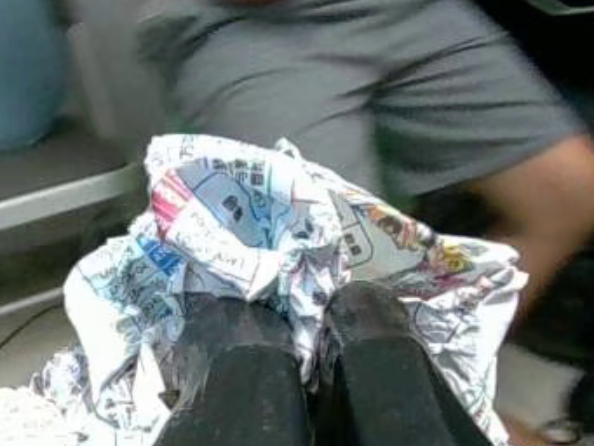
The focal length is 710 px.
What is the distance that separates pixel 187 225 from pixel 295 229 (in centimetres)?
1.4

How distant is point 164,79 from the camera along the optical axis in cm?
85.4

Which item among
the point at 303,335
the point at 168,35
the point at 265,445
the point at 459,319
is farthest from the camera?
the point at 168,35

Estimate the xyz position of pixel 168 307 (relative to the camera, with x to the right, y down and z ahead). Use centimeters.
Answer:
(-1.8, 1.2, 9.8)

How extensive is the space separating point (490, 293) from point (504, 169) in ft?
2.644

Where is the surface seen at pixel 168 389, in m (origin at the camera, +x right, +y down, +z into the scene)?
(-0.018, 0.024, 0.098)

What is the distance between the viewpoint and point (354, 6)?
83.4 centimetres

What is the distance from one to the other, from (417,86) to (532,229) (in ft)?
0.736

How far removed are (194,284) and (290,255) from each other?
0.014m

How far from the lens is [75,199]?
1038mm

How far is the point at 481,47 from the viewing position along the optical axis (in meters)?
0.898

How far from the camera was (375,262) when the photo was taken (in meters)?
0.110

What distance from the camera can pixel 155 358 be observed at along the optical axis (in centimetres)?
9.8

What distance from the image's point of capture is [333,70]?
2.616 feet

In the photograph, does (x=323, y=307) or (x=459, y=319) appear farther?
(x=459, y=319)

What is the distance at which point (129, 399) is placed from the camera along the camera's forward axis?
96 millimetres

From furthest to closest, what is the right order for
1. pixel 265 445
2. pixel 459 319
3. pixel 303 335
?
pixel 459 319, pixel 303 335, pixel 265 445

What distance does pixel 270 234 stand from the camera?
9.6 cm

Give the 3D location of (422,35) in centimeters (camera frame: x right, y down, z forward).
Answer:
(15.0, -22.5, 88.4)

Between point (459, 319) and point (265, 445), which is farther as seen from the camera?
point (459, 319)

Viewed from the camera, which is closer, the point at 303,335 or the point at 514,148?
the point at 303,335

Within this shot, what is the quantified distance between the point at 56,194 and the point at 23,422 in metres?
0.977

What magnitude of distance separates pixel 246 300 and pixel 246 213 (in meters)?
0.013
